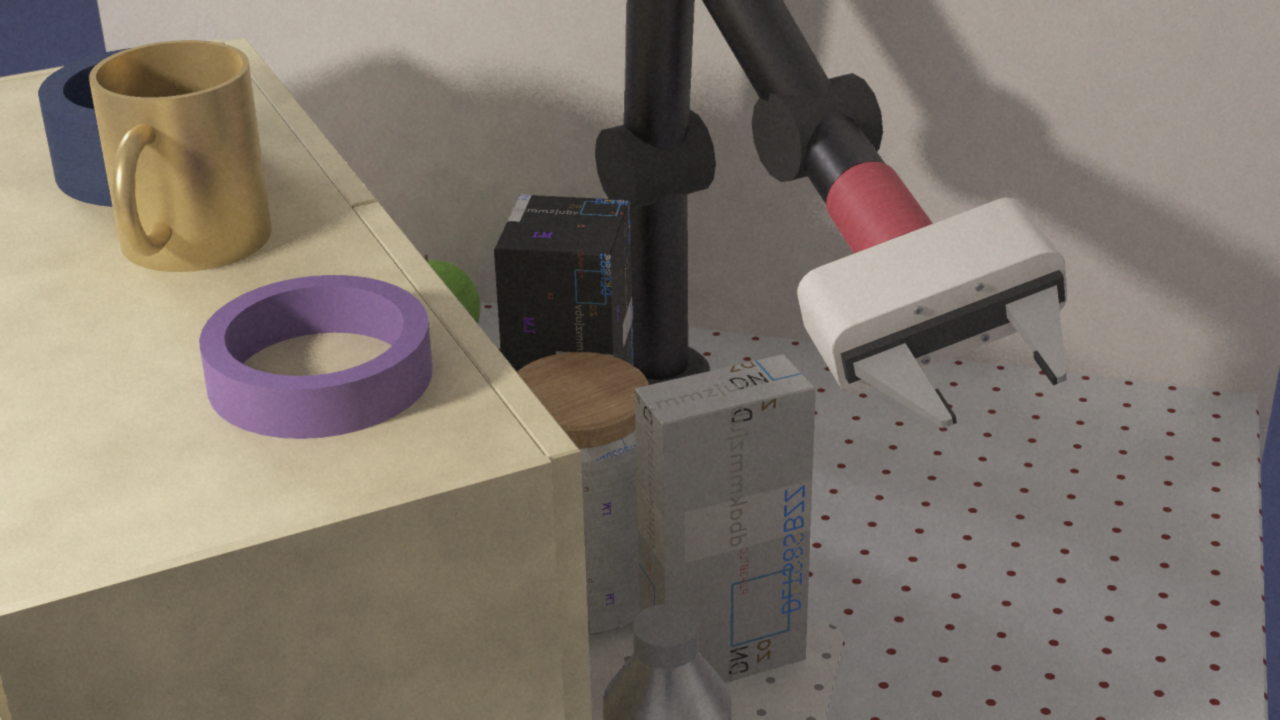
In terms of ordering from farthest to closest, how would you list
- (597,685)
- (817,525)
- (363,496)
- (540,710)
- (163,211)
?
(817,525) → (597,685) → (163,211) → (540,710) → (363,496)

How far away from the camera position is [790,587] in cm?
101.1

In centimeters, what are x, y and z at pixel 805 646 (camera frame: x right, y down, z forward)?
(9.3, 16.0, 103.8)

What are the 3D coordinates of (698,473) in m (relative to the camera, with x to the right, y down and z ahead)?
(0.030, 0.058, 0.947)

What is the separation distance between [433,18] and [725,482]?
0.491 metres

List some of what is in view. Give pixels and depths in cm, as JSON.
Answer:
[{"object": "mug", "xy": [182, 154], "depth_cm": 85.8}, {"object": "box", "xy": [729, 509], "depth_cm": 96.7}]

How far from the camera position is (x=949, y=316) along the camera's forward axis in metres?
0.955

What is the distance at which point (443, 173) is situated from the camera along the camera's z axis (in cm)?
135.8

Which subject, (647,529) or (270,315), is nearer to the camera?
(270,315)

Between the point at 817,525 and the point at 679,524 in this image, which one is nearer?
the point at 679,524

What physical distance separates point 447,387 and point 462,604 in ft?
0.315

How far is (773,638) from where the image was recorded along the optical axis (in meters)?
1.025

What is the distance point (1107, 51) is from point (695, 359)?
33.6 centimetres

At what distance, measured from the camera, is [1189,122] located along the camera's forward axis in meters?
1.192

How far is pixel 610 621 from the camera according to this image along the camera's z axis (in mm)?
1057

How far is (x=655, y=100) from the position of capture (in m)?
1.133

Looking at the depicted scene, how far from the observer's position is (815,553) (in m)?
1.132

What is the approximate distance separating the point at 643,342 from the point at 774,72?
23.0 cm
